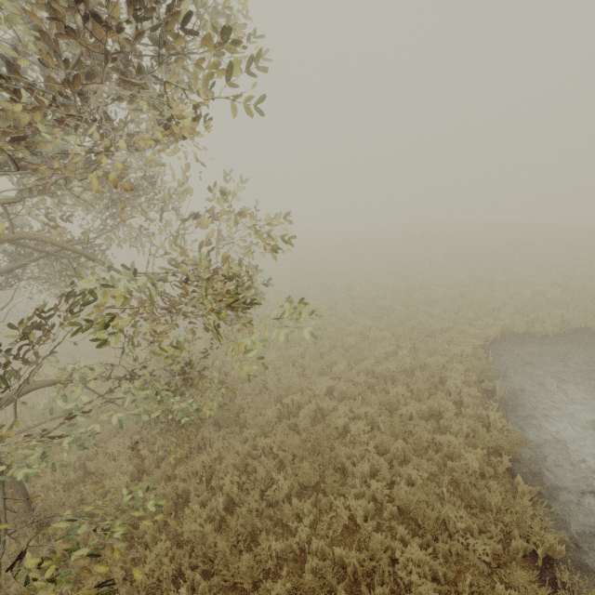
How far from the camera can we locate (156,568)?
197 inches

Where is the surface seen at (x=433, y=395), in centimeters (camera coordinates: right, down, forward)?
(372, 268, 812)

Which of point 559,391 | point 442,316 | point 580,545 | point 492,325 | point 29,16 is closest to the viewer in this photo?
point 29,16

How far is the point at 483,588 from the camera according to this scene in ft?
13.5

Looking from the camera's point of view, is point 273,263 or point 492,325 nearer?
point 492,325

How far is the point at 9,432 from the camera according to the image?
371cm

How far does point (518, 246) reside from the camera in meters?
22.0

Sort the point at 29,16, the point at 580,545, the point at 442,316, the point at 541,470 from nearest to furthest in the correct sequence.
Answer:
the point at 29,16 → the point at 580,545 → the point at 541,470 → the point at 442,316

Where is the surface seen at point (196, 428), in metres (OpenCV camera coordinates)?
(-2.89, 3.75, 8.53)

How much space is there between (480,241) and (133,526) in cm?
3010

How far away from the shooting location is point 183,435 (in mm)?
5965

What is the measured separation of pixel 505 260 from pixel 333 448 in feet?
65.7

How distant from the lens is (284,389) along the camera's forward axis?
9.62 m

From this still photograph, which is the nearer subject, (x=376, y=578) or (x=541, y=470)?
(x=376, y=578)

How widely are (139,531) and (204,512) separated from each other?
4.35 feet

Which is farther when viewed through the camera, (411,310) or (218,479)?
(411,310)

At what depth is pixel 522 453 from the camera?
6.65 meters

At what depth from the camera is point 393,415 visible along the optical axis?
788 centimetres

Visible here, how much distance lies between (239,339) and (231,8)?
12.7 ft

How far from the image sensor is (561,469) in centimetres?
624

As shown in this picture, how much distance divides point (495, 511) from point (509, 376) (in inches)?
202

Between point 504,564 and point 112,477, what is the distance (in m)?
7.86
